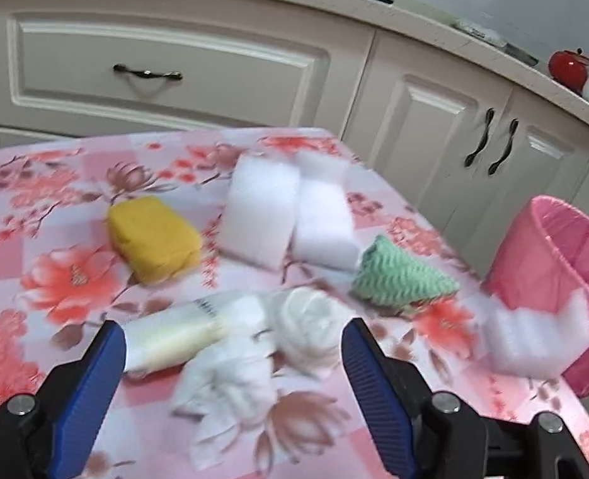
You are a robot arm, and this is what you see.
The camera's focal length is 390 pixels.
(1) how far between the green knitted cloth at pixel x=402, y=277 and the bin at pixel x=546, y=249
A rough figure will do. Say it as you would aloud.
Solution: Seven inches
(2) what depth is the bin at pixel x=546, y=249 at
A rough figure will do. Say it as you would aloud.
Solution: Thirteen inches
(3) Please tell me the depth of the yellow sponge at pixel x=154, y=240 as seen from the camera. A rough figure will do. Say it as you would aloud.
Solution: Ten inches
